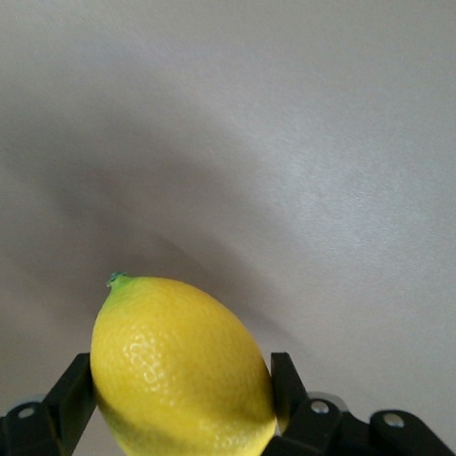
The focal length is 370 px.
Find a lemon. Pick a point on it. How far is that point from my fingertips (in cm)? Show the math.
Where the fingertips would meet: pixel (184, 363), depth ≈ 16.4 cm
Lemon: pixel (181, 379), depth ≈ 12.0 cm
Ahead = object depth - fingertip depth = 12.0 - 16.4 = -4.4 cm
Right of the fingertips ≈ 0.2 cm
Down from the fingertips ≈ -1.1 cm
Straight-line distance = √(ahead² + right² + down²) = √((-4.4)² + 0.2² + (-1.1)²) = 4.5 cm
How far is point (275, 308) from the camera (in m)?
0.188
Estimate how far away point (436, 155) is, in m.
0.170
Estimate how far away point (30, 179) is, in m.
0.184
